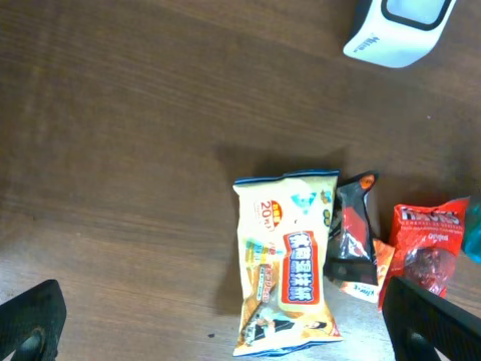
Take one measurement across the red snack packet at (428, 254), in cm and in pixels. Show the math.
Real size ≈ 7.6 cm
Edges: (395, 249), (455, 259)
Size in pixels = √((455 - 395)² + (259 - 249)²) = 61 px
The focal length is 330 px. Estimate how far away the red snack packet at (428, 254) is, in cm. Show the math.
Distance from the camera = focal length × real size / size in pixels = 330 × 7.6 / 61 = 41.1 cm
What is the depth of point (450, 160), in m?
0.44
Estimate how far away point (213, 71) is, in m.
0.39
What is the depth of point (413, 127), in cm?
42.7
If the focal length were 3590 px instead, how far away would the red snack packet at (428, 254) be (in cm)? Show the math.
Distance from the camera = focal length × real size / size in pixels = 3590 × 7.6 / 61 = 447.3 cm
